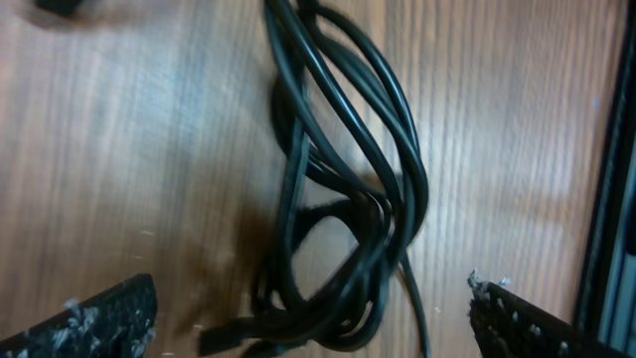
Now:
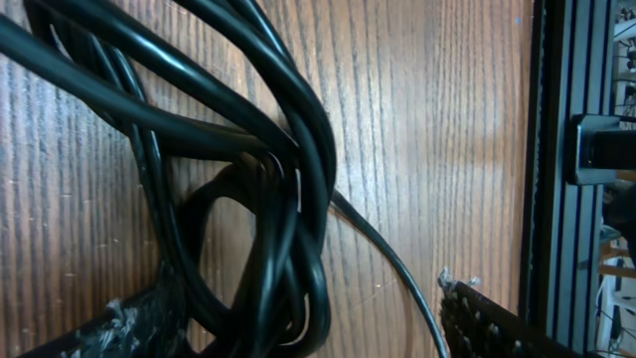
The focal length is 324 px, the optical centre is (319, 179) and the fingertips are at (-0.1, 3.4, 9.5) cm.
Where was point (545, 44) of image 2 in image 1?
[620, 125]
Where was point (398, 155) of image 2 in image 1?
[470, 205]
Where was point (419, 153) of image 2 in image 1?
[488, 206]
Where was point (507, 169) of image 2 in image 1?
[568, 231]
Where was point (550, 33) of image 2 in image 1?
[626, 117]
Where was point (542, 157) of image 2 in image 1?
[605, 226]
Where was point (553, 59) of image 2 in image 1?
[625, 140]
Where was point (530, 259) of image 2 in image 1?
[581, 317]
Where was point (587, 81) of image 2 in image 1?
out of view
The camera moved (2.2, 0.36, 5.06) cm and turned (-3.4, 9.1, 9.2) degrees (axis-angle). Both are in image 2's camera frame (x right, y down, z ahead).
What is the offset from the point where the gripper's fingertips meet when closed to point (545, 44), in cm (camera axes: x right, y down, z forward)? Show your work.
Same point in image 1: (620, 125)
Lens distortion: small
Without the rotation = (620, 125) rotated by (3.4, -9.1, -9.2) degrees = (527, 74)
Parallax in y = 74 - 44 = 30 px
Pixels from centre = 74 - 179 = -105 px
Depth = (focal length * move down - pixels from centre * move ahead) / parallax = (324 * 0.36 - (-105) * 5.06) / 30 = (116.64 - (-531.3)) / 30 = 647.94 / 30 = 21.6 cm
Right of the camera: about 15.3 cm
Down from the camera: about -9.1 cm
Offset = (right, down, depth) - fingertips = (15.3, -9.1, 21.6) - (-0.1, 3.4, 9.5) = (15.4, -12.5, 12.1) cm
Would closing now pinch that exact spot? no
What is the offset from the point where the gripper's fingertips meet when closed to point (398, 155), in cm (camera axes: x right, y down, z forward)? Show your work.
Same point in image 1: (470, 205)
Lens distortion: small
Without the rotation = (470, 205) rotated by (3.4, -9.1, -9.2) degrees = (412, 166)
Parallax in x = 412 - 398 = 14 px
Pixels from centre = 412 - 319 = 93 px
Depth = (focal length * move right - pixels from centre * move ahead) / parallax = (324 * 2.2 - 93 * 5.06) / 14 = (712.8 - 470.58) / 14 = 242.22 / 14 = 17.3 cm
Right of the camera = (x - centre x) * depth / focal length = (398 - 319) * 17.3 / 324 = 4.2 cm
Down from the camera = (y - centre y) * depth / focal length = (155 - 179) * 17.3 / 324 = -1.3 cm
Offset = (right, down, depth) - fingertips = (4.2, -1.3, 17.3) - (-0.1, 3.4, 9.5) = (4.3, -4.7, 7.8) cm
Would closing now pinch that exact spot? no
